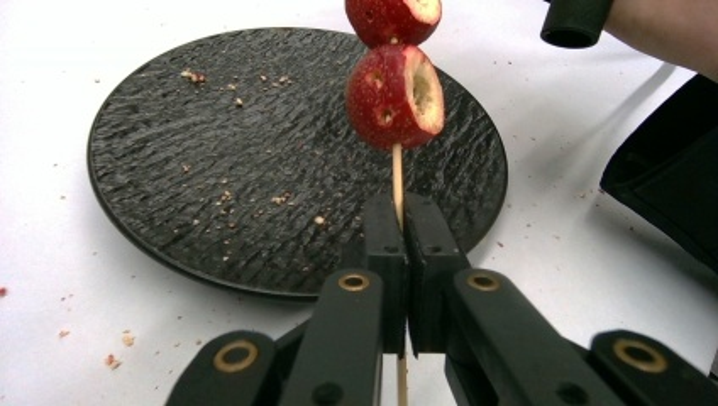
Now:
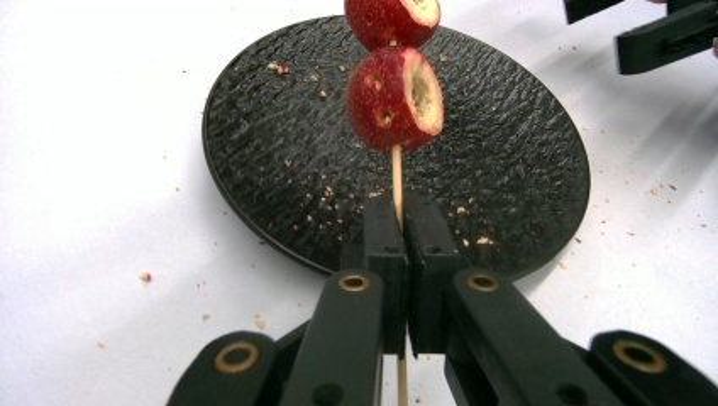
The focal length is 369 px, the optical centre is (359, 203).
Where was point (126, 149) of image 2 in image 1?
[12, 157]
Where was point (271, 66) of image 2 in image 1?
[185, 74]
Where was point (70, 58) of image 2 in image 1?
out of view
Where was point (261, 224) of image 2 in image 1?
[134, 227]
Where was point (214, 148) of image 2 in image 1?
[99, 150]
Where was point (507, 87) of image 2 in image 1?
hidden
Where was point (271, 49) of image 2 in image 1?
[187, 58]
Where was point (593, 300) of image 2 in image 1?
hidden
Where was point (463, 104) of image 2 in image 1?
hidden
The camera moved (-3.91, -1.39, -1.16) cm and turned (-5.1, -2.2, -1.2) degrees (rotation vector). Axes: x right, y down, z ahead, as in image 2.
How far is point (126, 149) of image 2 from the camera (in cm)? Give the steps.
Same point in image 1: (12, 157)
Lens distortion: small
Without the rotation = (12, 157) rotated by (5.1, 2.2, 1.2) degrees = (34, 118)
Shift in x = 34 - 126 = -92 px
Pixels from centre = 34 - 359 = -325 px
Depth = (focal length * move right - pixels from centre * move ahead) / shift = (369 * (-3.91) - (-325) * (-1.16)) / (-92) = (-1442.79 - 377) / (-92) = -1819.79 / (-92) = 19.8 cm
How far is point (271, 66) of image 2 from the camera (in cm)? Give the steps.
Same point in image 1: (185, 74)
Lens distortion: small
Without the rotation = (185, 74) rotated by (5.1, 2.2, 1.2) degrees = (199, 35)
Shift in x = 199 - 271 = -72 px
Pixels from centre = 199 - 359 = -160 px
Depth = (focal length * move right - pixels from centre * move ahead) / shift = (369 * (-3.91) - (-160) * (-1.16)) / (-72) = (-1442.79 - 185.6) / (-72) = -1628.39 / (-72) = 22.6 cm
